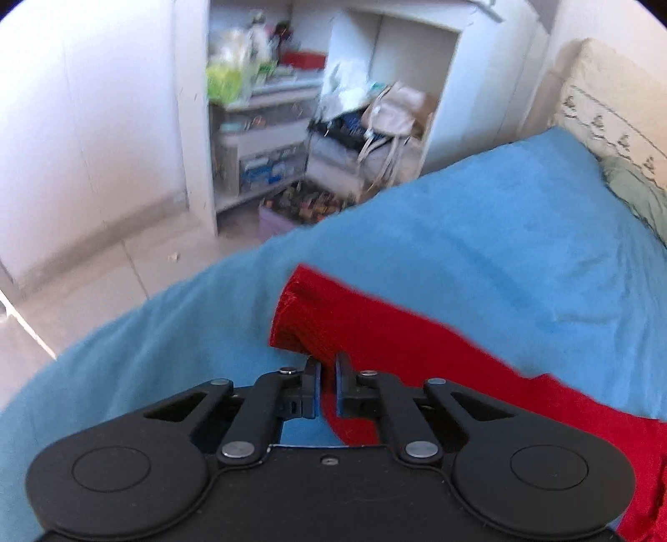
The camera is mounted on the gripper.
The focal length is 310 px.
Relative to the camera, the point at column 511, row 528 sits at a depth of 34mm.
The point at column 469, row 297 has a depth from the camera of 235mm.
The picture puts the point at column 294, row 56 at a depth of 645mm.
From the viewpoint of this photo, the point at column 153, row 337 is 174mm away.
The actual distance between the tiled floor located at column 104, row 284 and the point at column 153, row 337 is close to 692mm.
Looking through the camera, the tiled floor located at column 104, row 284 is about 658mm away.
